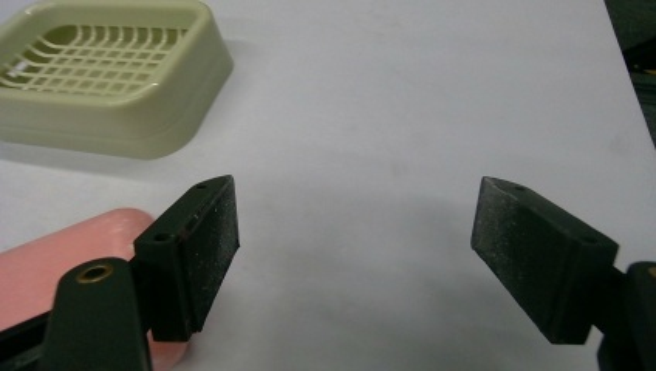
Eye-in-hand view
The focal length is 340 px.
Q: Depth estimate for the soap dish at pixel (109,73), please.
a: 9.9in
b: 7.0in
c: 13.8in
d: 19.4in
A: b
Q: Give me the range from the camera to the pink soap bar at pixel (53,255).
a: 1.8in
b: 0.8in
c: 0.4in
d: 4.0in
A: d
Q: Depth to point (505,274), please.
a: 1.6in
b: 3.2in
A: b
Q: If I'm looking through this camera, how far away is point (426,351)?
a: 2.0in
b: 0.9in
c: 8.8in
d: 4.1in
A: d
